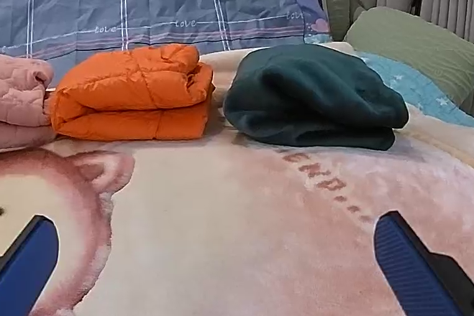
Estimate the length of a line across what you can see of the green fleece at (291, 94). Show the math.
Actual span ≈ 22.8 cm
Endpoints: (226, 92), (404, 99)
Span in pixels = √((404 − 226)² + (99 − 92)²) = 178 px
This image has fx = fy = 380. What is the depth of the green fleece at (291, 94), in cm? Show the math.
Depth = focal length × actual span / span in pixels = 380 × 22.8 / 178 = 48.7 cm
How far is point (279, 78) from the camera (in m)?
0.466
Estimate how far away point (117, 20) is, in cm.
111.8
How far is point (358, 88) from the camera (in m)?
0.463
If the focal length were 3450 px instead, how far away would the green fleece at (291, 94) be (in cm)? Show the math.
Depth = focal length × actual span / span in pixels = 3450 × 22.8 / 178 = 441.9 cm
